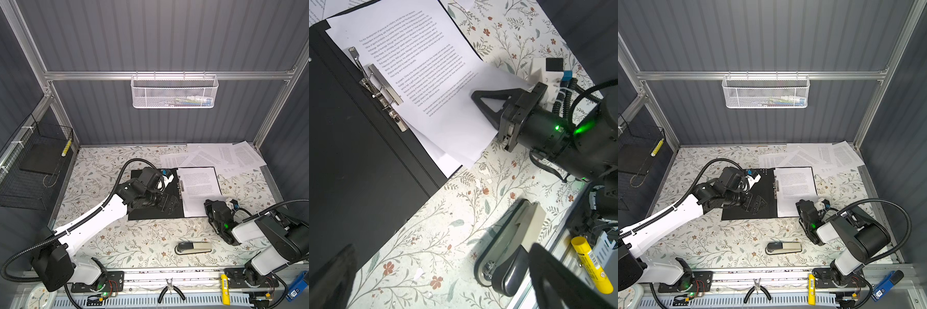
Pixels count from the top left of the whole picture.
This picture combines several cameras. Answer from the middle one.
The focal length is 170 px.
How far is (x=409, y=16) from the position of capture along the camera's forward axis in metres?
0.313

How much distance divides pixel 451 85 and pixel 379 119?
5.66 inches

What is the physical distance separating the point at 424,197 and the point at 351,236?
0.109 metres

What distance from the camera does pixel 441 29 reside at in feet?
1.115

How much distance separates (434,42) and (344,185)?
0.930ft

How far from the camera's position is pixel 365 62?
0.264m

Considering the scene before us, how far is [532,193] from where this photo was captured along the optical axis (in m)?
0.358

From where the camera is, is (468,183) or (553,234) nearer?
(468,183)

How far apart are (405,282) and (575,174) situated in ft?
0.893

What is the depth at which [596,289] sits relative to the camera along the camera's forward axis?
374 millimetres

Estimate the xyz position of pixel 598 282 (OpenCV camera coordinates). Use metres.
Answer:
(0.246, 0.222, 0.355)

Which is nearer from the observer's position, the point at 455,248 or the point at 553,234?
the point at 455,248

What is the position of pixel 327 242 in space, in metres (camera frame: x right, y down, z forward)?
(-0.177, 0.106, 0.204)

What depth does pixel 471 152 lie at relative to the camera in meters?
0.313

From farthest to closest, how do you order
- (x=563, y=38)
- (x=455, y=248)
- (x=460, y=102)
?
(x=563, y=38)
(x=460, y=102)
(x=455, y=248)

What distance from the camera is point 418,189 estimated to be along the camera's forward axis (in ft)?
0.871

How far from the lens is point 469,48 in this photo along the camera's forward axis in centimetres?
35.9
